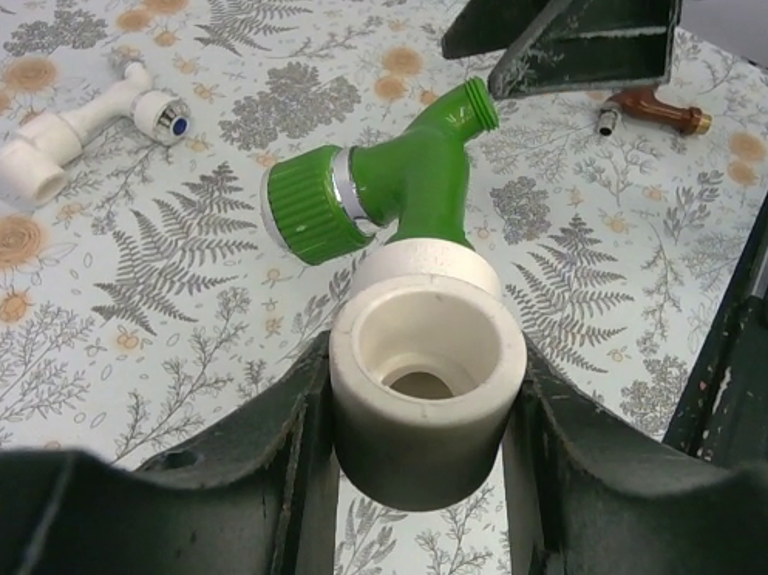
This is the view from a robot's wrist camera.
If the reddish-brown faucet gets towed away from the middle of the image, which side goes first, left or right?
Right.
Two claims: the white fitting is to the left of the reddish-brown faucet, or the white fitting is to the right of the reddish-brown faucet, from the camera's view. Which direction appears in the false claim: right or left?
Right.
For the white fitting and the reddish-brown faucet to be equally far from the camera by moving only the reddish-brown faucet, should the reddish-brown faucet go away from the camera or toward the camera?
Toward the camera.
Working up from the photo's lower edge, would the reddish-brown faucet be met later than the white fitting?
Yes.
In a y-up frame laid over the photo, is the y component of the offset vector from the reddish-brown faucet toward the white fitting positive or negative?
Negative.
